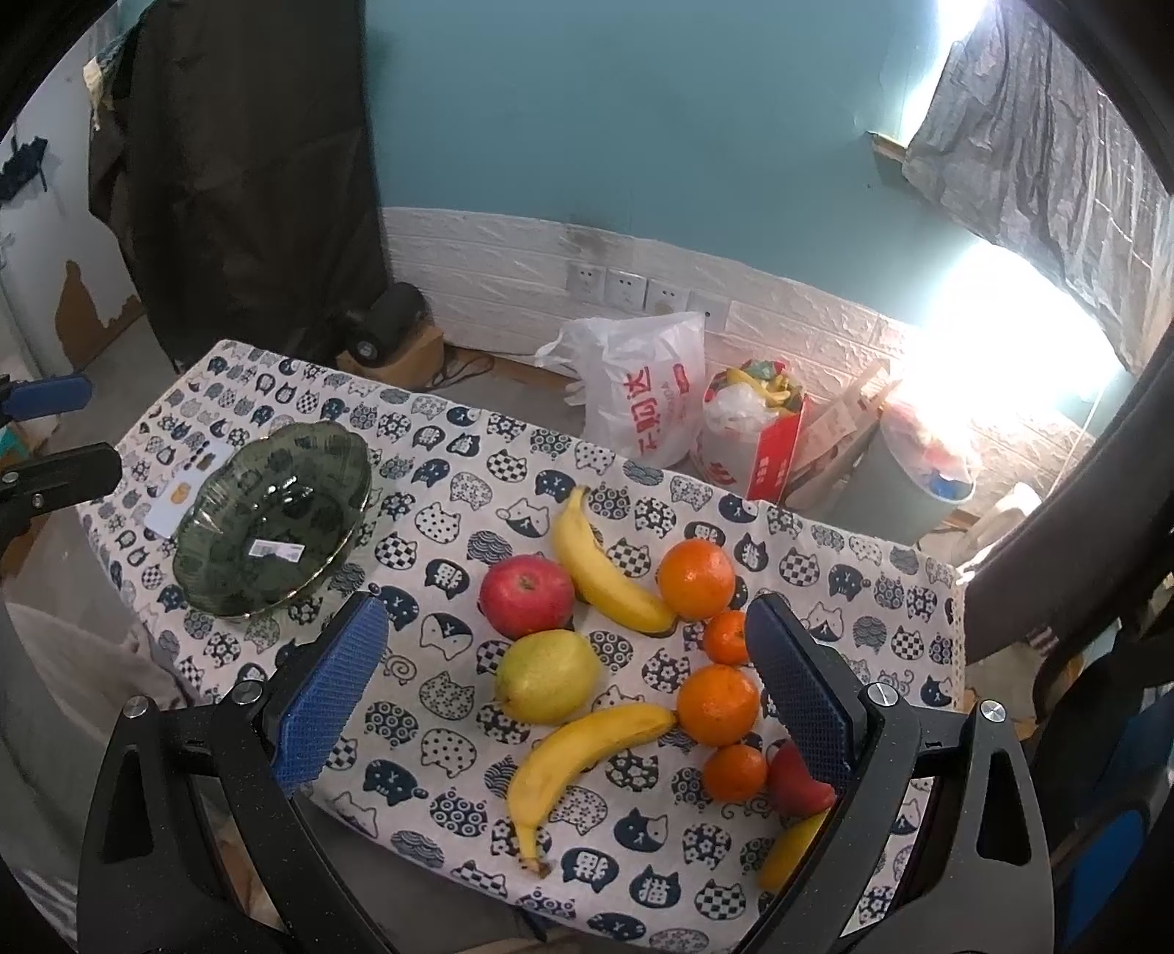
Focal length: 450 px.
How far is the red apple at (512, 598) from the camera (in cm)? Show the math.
Real size ≈ 7.3 cm
Opposite edges: (479, 606), (572, 584)
Size in the image = √((572 − 479)² + (606 − 584)²) = 96 px
Distance = focal length × real size ÷ size in the image = 450 × 7.3 ÷ 96 = 34.2 cm
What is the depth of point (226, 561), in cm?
37.9
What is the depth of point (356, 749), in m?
0.270
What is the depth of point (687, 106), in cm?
54.9
